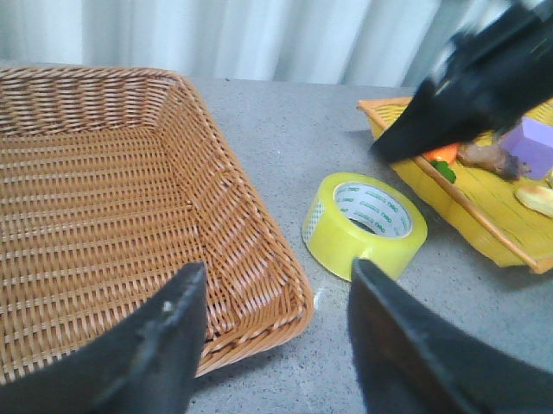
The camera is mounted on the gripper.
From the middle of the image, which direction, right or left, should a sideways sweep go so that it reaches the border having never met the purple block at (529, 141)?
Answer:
left
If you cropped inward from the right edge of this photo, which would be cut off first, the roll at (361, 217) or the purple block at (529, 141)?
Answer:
the purple block
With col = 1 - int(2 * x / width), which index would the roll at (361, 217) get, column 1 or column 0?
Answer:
column 0
